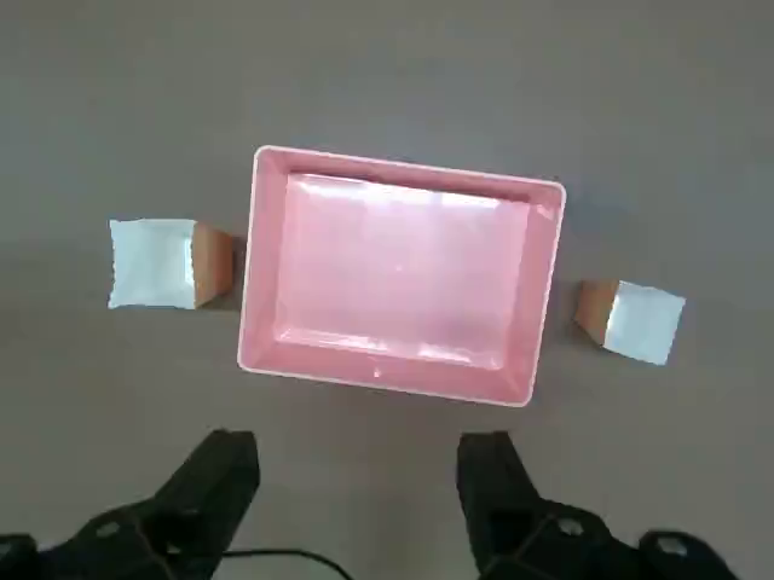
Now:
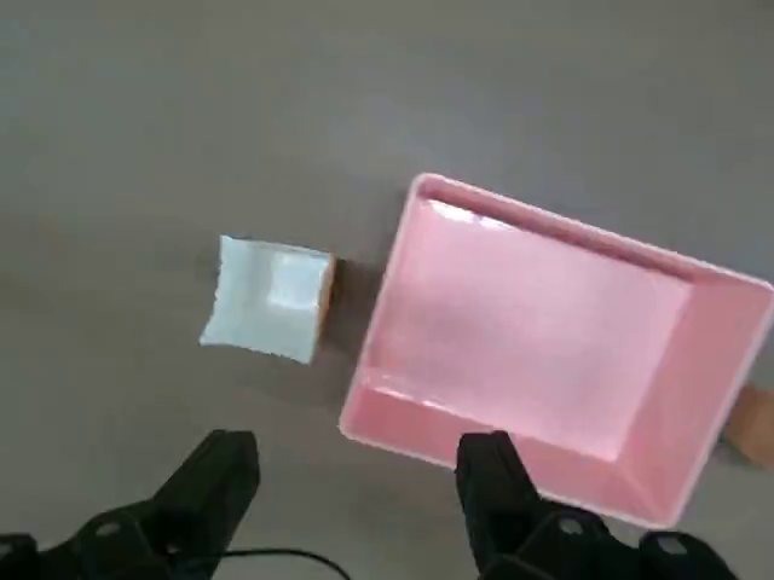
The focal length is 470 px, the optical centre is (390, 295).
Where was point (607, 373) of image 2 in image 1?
[477, 294]
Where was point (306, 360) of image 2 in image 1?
[192, 306]
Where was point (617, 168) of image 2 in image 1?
[444, 119]
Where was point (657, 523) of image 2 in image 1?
[519, 403]
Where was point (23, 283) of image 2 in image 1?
out of view
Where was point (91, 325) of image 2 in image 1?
[48, 327]
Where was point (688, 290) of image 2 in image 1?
[528, 210]
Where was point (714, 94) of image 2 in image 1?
[509, 45]
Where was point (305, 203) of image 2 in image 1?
[199, 196]
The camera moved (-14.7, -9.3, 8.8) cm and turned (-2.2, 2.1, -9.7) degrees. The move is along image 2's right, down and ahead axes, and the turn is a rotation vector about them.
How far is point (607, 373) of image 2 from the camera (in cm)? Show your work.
Match in image 1: (477, 294)
Lens distortion: small
Corrected for the turn = (477, 294) rotated by (2.2, -2.1, 9.7) degrees = (460, 289)
Disparity in x = 460 - 607 = -147 px
Pixels from centre = 460 - 390 = 70 px
Depth = (focal length * move right - pixels from centre * move ahead) / disparity = (470 * (-14.7) - 70 * 8.8) / (-147) = (-6909 - 616) / (-147) = -7525 / (-147) = 51.2 cm
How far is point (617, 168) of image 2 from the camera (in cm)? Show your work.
Match in image 1: (444, 119)
Lens distortion: small
Corrected for the turn = (444, 119) rotated by (2.2, -2.1, 9.7) degrees = (458, 109)
Disparity in x = 458 - 617 = -159 px
Pixels from centre = 458 - 390 = 68 px
Depth = (focal length * move right - pixels from centre * move ahead) / disparity = (470 * (-14.7) - 68 * 8.8) / (-159) = (-6909 - 598.4) / (-159) = -7507.4 / (-159) = 47.2 cm
